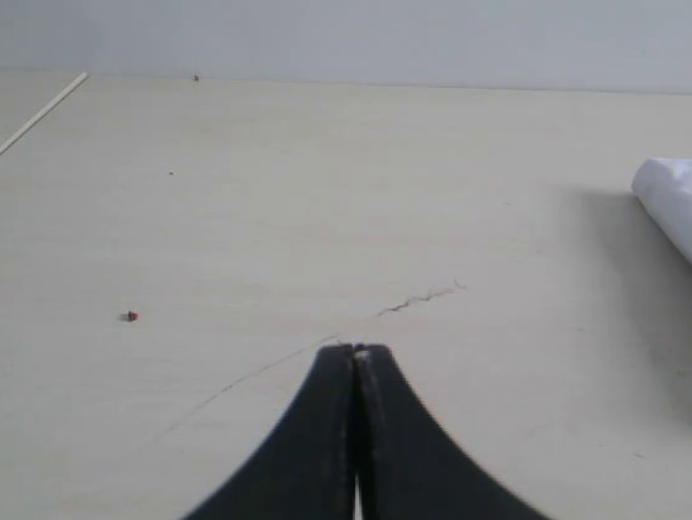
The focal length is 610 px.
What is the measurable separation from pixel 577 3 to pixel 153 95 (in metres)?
0.438

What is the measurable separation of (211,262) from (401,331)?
0.460 feet

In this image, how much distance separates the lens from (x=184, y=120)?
23.04 inches

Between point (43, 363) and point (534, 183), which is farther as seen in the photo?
point (534, 183)

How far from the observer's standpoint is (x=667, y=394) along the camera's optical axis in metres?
0.327

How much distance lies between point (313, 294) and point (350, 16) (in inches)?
13.70

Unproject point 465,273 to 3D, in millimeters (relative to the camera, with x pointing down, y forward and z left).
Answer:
(9, 405, -80)

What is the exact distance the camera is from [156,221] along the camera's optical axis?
0.451 m

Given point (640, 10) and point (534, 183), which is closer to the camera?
point (534, 183)

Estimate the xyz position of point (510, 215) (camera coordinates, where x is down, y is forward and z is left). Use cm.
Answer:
(-3.4, 45.9, -12.4)

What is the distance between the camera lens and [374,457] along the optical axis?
0.080 m

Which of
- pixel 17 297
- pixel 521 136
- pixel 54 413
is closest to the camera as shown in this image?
pixel 54 413

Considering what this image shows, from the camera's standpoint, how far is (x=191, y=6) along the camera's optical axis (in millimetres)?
612

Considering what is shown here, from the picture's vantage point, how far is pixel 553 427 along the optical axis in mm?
311

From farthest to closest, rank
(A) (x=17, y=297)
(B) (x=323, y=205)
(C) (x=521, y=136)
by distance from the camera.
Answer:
(C) (x=521, y=136)
(B) (x=323, y=205)
(A) (x=17, y=297)

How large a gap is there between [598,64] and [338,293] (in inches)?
16.51

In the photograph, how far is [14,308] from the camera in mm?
378

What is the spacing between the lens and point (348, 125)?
57.9 centimetres

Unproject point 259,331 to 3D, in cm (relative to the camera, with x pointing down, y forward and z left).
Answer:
(4.2, 36.4, 5.1)

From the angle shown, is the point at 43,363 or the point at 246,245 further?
the point at 246,245

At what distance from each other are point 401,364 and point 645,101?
17.67 inches

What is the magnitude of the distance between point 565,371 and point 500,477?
8.1cm

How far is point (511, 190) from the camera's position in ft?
1.594
